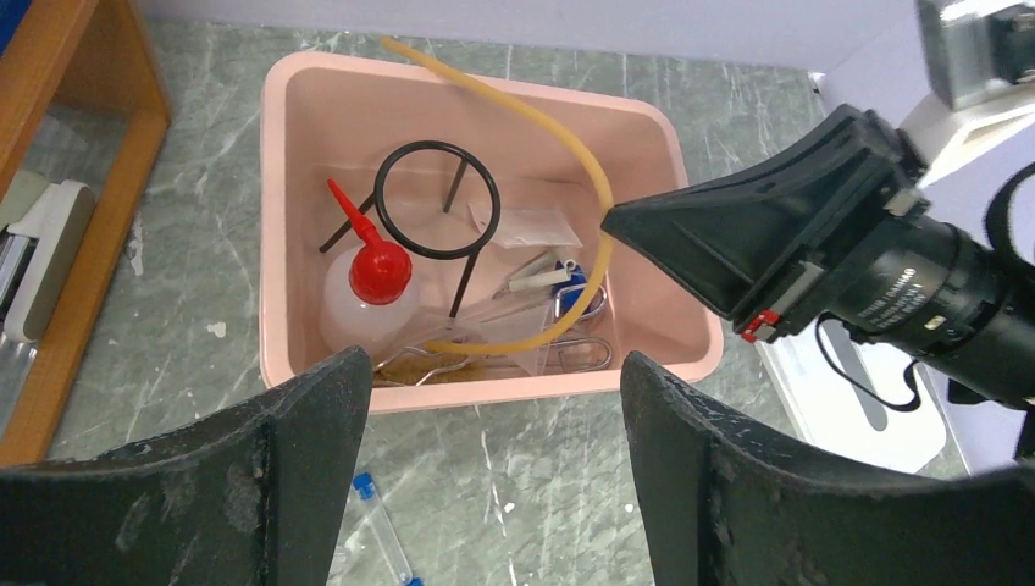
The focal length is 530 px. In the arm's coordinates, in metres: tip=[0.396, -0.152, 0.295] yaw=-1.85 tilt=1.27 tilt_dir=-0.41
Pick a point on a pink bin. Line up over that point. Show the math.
Pink bin: pixel (350, 106)
Spot straight below the gripper: (369, 442)
Offset right in the picture: about -0.048 m
Offset up in the picture: about 0.203 m
Picture right, in the arm's axes = (cos(yaw), sin(yaw)) = (cos(-1.85), sin(-1.85)) = (-0.276, -0.961)
Picture up, in the arm's axes = (-sin(yaw), cos(yaw)) = (0.961, -0.276)
Move = offset right * picture right + offset up * picture up = -0.048 * (-0.276, -0.961) + 0.203 * (0.961, -0.276) = (0.208, -0.010) m
Target = tip + move = (0.396, -0.152) + (0.208, -0.010) = (0.604, -0.162) m
Distance to move = sqrt(0.208^2 + (-0.010)^2) = 0.208 m
Lined up before moving (within 0.02 m)? 0.208 >= 0.02, so no
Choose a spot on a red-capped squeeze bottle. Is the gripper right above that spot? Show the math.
Red-capped squeeze bottle: pixel (371, 292)
Spot straight below the gripper: (369, 442)
Offset right in the picture: about -0.023 m
Offset up in the picture: about 0.069 m
Picture right, in the arm's axes = (cos(yaw), sin(yaw)) = (cos(-1.85), sin(-1.85)) = (-0.276, -0.961)
Picture up, in the arm's axes = (-sin(yaw), cos(yaw)) = (0.961, -0.276)
Move = offset right * picture right + offset up * picture up = -0.023 * (-0.276, -0.961) + 0.069 * (0.961, -0.276) = (0.073, 0.003) m
Target = tip + move = (0.396, -0.152) + (0.073, 0.003) = (0.469, -0.149) m
Distance to move = sqrt(0.073^2 + 0.003^2) = 0.073 m
Lined up (within 0.02 m)? 0.073 >= 0.02, so no
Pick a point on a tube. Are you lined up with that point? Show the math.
Tube: pixel (526, 344)
Spot straight below the gripper: (369, 442)
Offset right in the picture: about 0.093 m
Offset up in the picture: about 0.065 m
Picture right, in the arm's axes = (cos(yaw), sin(yaw)) = (cos(-1.85), sin(-1.85)) = (-0.276, -0.961)
Picture up, in the arm's axes = (-sin(yaw), cos(yaw)) = (0.961, -0.276)
Move = offset right * picture right + offset up * picture up = 0.093 * (-0.276, -0.961) + 0.065 * (0.961, -0.276) = (0.037, -0.107) m
Target = tip + move = (0.396, -0.152) + (0.037, -0.107) = (0.433, -0.259) m
Distance to move = sqrt(0.037^2 + (-0.107)^2) = 0.113 m
Lined up (within 0.02 m)? 0.113 >= 0.02, so no
